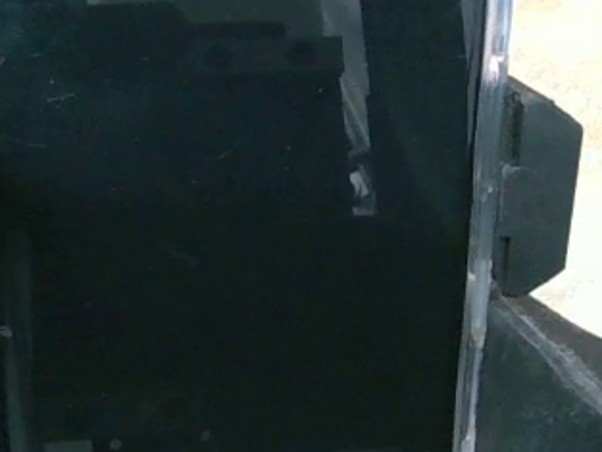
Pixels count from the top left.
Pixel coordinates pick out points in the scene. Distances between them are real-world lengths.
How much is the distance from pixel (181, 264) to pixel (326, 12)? 0.039 m
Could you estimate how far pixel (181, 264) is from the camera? 0.114 m
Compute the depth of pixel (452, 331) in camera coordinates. 0.124 m
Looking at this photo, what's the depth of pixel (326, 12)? 0.104 m
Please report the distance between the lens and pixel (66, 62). 0.101 m
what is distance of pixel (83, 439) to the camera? 0.122 m
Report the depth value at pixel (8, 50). 0.100 m
